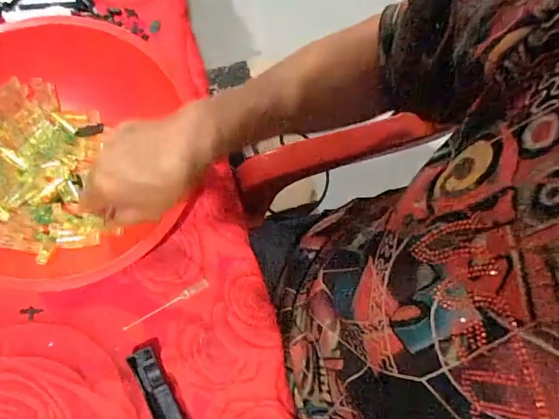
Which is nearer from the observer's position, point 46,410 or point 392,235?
point 392,235

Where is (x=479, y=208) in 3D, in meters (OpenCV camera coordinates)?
(0.096, 0.002, 0.243)

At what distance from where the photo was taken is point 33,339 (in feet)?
1.147

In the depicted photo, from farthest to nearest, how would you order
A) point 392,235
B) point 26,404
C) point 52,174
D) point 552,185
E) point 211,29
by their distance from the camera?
point 211,29 → point 52,174 → point 26,404 → point 392,235 → point 552,185

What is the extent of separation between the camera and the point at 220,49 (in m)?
1.206

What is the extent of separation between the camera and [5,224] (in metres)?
0.363

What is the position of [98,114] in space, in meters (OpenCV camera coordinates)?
(-0.185, -0.095, 0.428)

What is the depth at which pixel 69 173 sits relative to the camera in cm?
40.1

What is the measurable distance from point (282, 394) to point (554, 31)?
0.976 feet

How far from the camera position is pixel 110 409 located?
1.109ft

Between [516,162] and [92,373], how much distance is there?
0.340 m

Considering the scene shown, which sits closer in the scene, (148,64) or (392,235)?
(392,235)

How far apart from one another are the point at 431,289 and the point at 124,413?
0.872 feet

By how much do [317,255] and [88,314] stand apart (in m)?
0.230

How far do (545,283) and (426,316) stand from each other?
0.065 metres

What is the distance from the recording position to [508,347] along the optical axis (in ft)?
0.710

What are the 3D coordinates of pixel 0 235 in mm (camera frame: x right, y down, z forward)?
(-254, 22, 355)

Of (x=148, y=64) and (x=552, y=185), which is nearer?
(x=552, y=185)

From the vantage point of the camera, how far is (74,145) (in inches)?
16.14

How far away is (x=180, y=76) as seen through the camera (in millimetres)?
471

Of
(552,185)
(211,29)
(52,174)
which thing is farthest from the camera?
(211,29)

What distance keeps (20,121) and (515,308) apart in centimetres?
42.3

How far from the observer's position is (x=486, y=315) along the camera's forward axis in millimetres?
229
